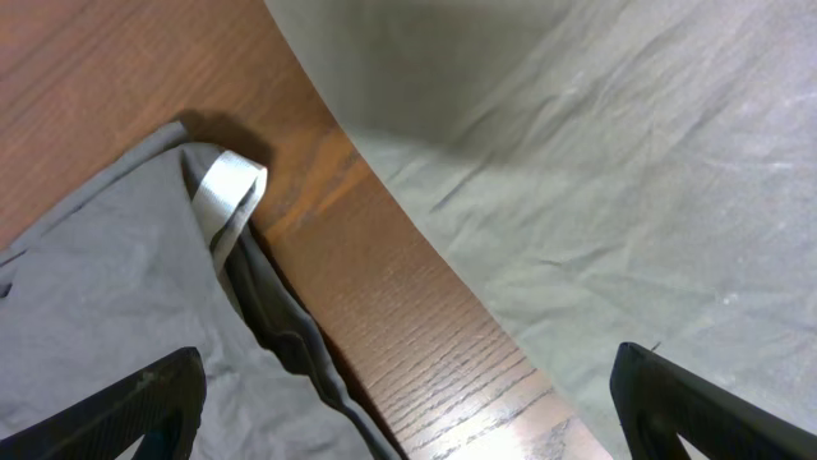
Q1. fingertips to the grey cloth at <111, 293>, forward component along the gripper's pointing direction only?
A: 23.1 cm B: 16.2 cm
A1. B

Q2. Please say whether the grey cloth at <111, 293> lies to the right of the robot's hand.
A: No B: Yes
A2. A

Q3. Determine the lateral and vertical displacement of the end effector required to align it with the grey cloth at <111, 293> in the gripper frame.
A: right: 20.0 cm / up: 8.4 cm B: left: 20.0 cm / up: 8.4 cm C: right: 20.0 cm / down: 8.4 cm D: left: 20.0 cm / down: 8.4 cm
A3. D

